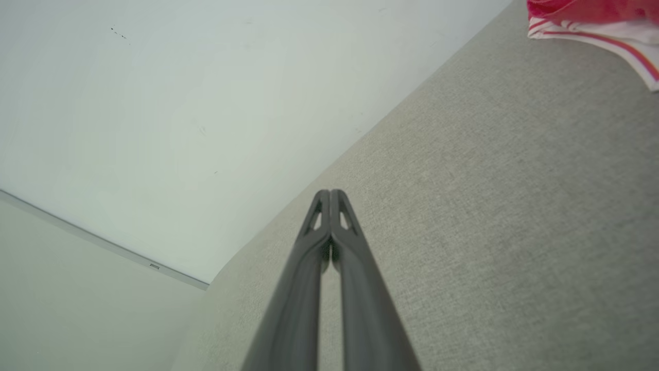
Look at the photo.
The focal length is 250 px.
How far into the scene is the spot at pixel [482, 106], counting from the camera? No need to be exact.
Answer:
Roughly 242 millimeters
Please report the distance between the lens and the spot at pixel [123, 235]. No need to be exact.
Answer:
Roughly 939 millimeters
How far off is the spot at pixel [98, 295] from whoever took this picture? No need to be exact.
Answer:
Roughly 857 millimeters
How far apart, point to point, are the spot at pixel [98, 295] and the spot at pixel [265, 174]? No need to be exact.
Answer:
Roughly 771 millimeters
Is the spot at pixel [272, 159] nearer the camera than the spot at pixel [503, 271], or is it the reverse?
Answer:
The spot at pixel [503, 271]
